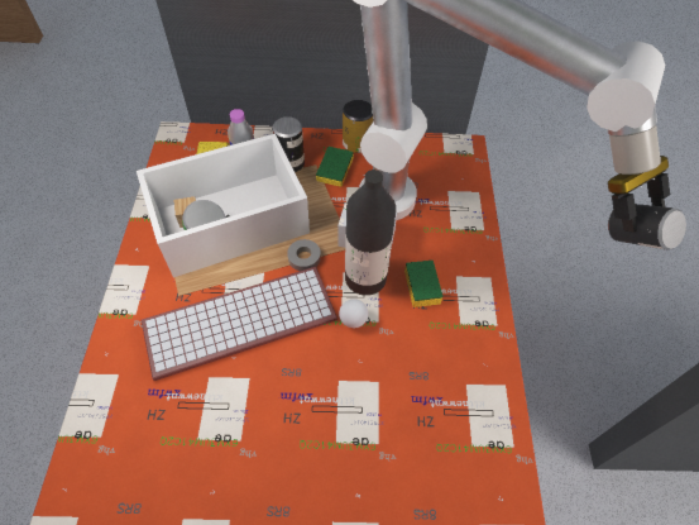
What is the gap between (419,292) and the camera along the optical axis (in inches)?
43.16

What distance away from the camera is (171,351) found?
103.4cm

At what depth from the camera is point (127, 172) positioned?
2411mm

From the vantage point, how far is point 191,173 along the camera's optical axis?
1.19m

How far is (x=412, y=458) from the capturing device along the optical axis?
0.95 m

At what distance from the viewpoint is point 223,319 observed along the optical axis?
3.520ft

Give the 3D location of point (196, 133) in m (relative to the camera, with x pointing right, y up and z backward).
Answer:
(-0.383, 0.323, -1.380)

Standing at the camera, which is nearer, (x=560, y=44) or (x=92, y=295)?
(x=560, y=44)

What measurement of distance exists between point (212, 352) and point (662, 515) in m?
1.51

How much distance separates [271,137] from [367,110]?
24.0 centimetres

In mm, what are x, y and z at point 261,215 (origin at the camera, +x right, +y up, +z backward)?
(-177, 93, -1098)

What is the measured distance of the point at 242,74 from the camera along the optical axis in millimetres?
1535

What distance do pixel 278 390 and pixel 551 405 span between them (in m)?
1.21

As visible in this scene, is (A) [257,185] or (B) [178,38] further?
(B) [178,38]

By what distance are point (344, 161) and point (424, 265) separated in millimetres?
342

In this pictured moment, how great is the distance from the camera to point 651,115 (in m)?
0.85

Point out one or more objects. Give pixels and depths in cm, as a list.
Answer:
- sponge [334, 166]: 129.1 cm
- ball [353, 313]: 104.4 cm
- bottle [369, 235]: 95.6 cm
